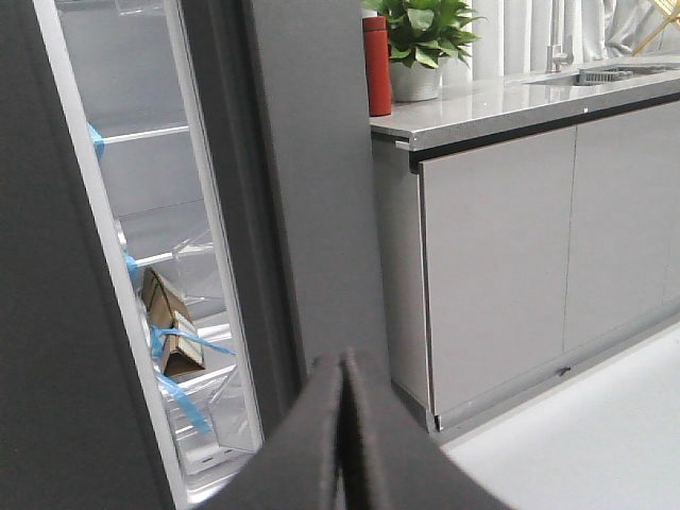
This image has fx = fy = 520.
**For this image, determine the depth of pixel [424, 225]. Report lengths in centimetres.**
116.9

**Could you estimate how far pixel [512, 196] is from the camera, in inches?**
51.3

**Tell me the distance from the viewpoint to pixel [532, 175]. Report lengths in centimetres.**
132.1

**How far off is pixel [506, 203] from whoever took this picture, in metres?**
1.296

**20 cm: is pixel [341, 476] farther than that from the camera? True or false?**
False.

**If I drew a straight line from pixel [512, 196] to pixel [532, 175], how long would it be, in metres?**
0.079

